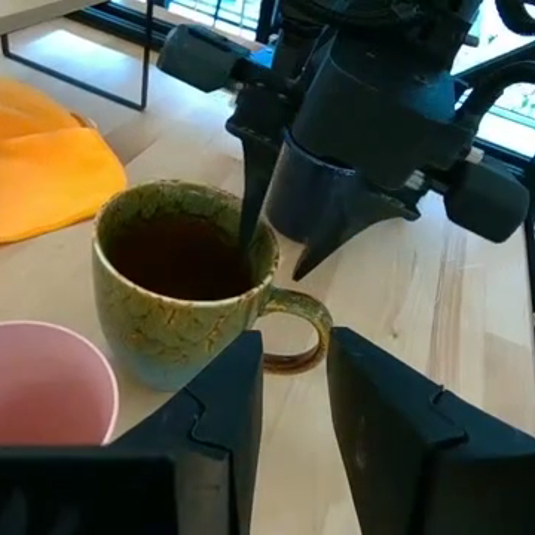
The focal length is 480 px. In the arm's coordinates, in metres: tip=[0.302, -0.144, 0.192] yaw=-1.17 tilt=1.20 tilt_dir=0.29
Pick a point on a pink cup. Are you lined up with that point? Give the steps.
Pink cup: at (14, 387)
Going straight down, the gripper lands: below the image
Gap right in the image ≈ -0.085 m
Gap up in the image ≈ 0.062 m
Image right, in the arm's axes = (cos(yaw), sin(yaw)) = (cos(-1.17), sin(-1.17)) = (0.390, -0.921)
Image up, in the arm's axes = (-sin(yaw), cos(yaw)) = (0.921, 0.390)
Move = gap right · image right + gap up · image up = -0.085 · (0.390, -0.921) + 0.062 · (0.921, 0.390) = (0.024, 0.102) m
Target = tip + move = (0.302, -0.144) + (0.024, 0.102) = (0.326, -0.042) m
Length of the move = √(0.024² + 0.102²) = 0.105 m
Lined up (within 0.02 m)? 0.105 ≥ 0.02, so no
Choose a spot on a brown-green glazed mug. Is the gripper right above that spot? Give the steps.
Brown-green glazed mug: at (171, 317)
Going straight down, the gripper lands: below the image
Gap right in the image ≈ -0.020 m
Gap up in the image ≈ 0.089 m
Image right, in the arm's axes = (cos(yaw), sin(yaw)) = (cos(-1.17), sin(-1.17)) = (0.390, -0.921)
Image up, in the arm's axes = (-sin(yaw), cos(yaw)) = (0.921, 0.390)
Move = gap right · image right + gap up · image up = -0.020 · (0.390, -0.921) + 0.089 · (0.921, 0.390) = (0.074, 0.053) m
Target = tip + move = (0.302, -0.144) + (0.074, 0.053) = (0.376, -0.091) m
Length of the move = √(0.074² + 0.053²) = 0.091 m
Lined up (within 0.02 m)? 0.091 ≥ 0.02, so no
